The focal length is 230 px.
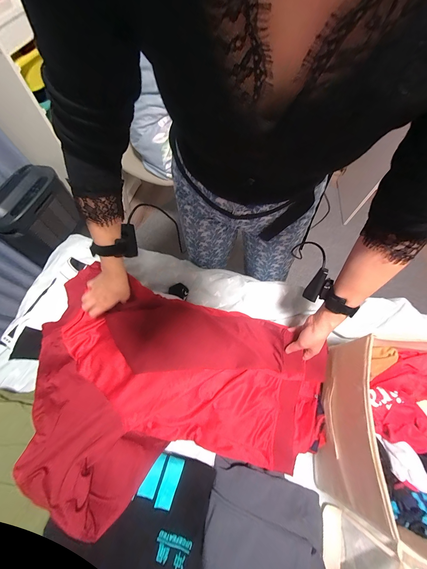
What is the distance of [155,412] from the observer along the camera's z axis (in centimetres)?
52.3

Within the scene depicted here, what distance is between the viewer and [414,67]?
14.3 centimetres

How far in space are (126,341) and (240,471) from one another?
1.279 feet

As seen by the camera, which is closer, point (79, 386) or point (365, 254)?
point (365, 254)

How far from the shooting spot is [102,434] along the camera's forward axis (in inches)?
19.60

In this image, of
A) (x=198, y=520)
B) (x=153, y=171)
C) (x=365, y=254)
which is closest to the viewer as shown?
(x=365, y=254)

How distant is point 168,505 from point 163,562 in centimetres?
8.5

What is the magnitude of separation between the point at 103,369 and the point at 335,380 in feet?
1.773

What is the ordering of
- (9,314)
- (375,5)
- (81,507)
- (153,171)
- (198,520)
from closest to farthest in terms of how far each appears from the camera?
(375,5)
(81,507)
(198,520)
(153,171)
(9,314)

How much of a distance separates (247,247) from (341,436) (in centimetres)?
49.9

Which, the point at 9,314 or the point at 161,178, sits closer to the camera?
the point at 161,178

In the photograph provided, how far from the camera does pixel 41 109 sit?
2.855 ft

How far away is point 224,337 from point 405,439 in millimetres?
475

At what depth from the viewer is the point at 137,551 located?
43.5cm

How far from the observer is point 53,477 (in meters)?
0.458

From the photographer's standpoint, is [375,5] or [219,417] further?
[219,417]

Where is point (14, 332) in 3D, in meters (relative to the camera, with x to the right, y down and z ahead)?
(-0.498, 0.121, 0.570)

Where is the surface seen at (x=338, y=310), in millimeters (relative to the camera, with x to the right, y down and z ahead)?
(238, 49, 434)

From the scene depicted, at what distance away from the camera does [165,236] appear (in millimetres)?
1441

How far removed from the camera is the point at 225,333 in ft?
1.952

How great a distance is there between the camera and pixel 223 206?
45.0 cm

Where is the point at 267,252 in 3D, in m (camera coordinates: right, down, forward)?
(0.150, -0.088, 0.632)

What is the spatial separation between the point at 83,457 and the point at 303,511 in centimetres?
48.6
